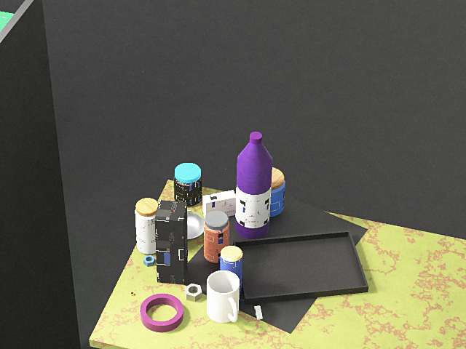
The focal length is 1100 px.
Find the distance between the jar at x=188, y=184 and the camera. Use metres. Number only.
2.88
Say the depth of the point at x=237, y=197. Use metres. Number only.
2.80
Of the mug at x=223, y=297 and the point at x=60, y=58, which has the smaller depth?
mug at x=223, y=297
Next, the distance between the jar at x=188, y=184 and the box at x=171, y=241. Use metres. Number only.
0.29
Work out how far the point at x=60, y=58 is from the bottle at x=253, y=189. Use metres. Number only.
2.39
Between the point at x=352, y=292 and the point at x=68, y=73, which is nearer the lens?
point at x=352, y=292
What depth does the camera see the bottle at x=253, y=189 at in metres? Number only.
2.74
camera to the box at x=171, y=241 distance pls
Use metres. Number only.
2.63
